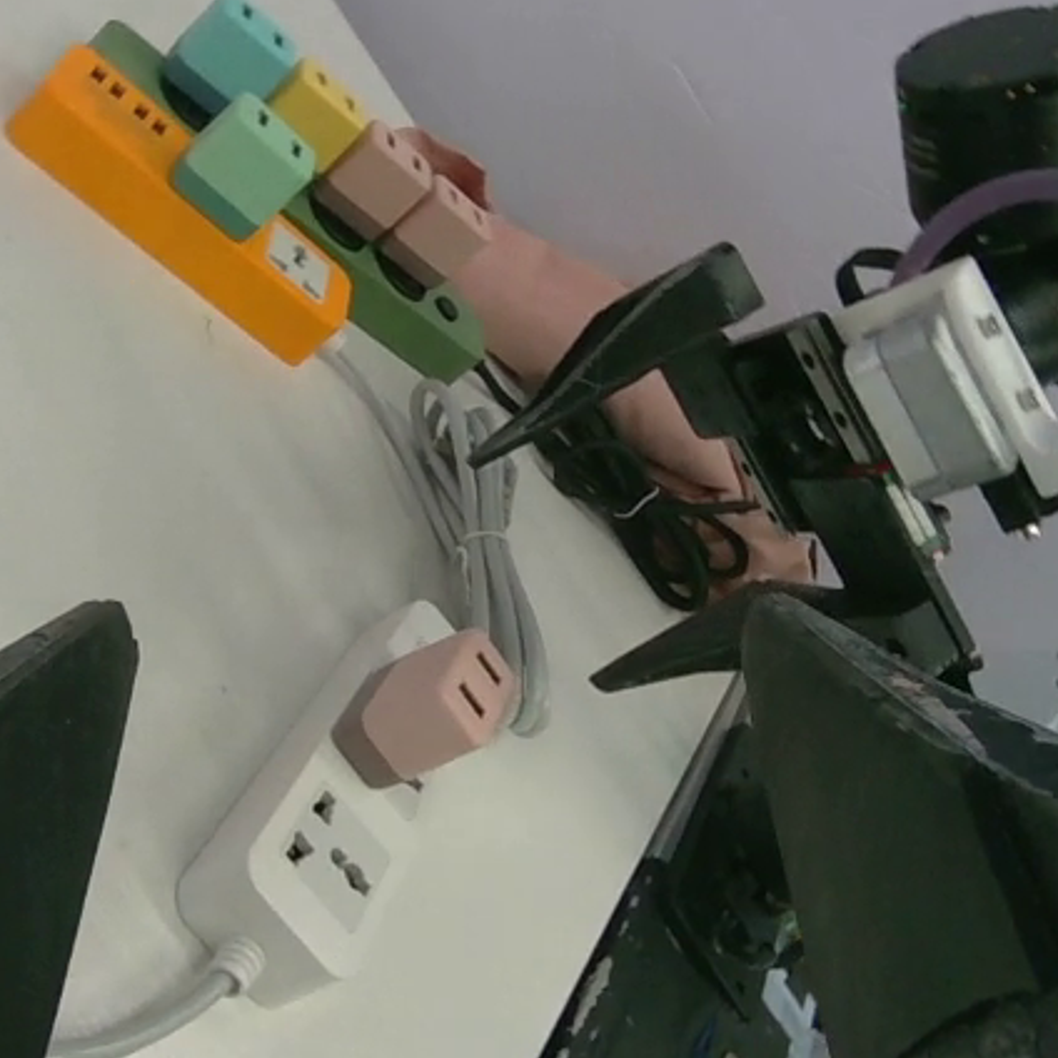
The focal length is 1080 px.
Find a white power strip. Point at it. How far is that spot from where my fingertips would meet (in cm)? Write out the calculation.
Where the fingertips would meet: pixel (436, 618), depth ≈ 14.9 cm
White power strip: pixel (290, 879), depth ≈ 30.3 cm
Ahead = object depth − fingertip depth = 30.3 − 14.9 = 15.4 cm
Right of the fingertips ≈ -4.3 cm
Down from the fingertips ≈ 9.3 cm
Total distance = √(ahead² + right² + down²) = √(15.4² + (-4.3)² + 9.3²) = 18.5 cm
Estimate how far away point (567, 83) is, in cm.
82.1
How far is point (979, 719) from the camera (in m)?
0.099
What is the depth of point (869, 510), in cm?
31.3
